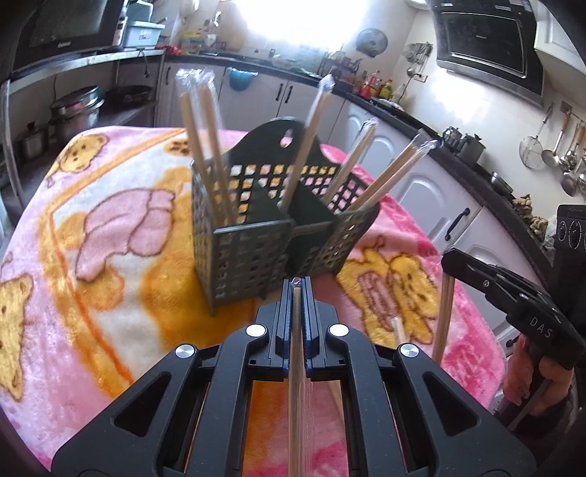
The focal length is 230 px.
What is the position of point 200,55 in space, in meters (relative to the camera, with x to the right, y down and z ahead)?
(-0.589, -1.135, 1.012)

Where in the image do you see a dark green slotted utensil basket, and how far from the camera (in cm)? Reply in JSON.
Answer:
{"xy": [252, 257], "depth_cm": 17.5}

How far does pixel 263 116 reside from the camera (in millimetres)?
1348

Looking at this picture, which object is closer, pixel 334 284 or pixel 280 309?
pixel 280 309

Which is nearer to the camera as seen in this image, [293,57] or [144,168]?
[144,168]

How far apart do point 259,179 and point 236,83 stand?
1282 millimetres

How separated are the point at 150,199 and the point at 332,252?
263 mm

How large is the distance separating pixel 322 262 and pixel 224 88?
54.91 inches

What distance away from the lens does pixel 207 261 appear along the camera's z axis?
0.158 m

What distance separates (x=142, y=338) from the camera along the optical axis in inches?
6.12

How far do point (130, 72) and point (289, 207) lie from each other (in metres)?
1.626

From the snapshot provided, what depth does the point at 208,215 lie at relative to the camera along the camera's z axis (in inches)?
5.42

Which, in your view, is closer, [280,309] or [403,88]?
[280,309]

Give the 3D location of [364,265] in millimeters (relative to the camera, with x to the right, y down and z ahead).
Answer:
(107, 47, 322)

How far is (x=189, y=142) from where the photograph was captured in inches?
6.09

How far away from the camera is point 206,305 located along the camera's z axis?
0.205 meters

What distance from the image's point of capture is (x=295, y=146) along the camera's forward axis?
0.680 feet

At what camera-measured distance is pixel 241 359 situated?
2.46 inches
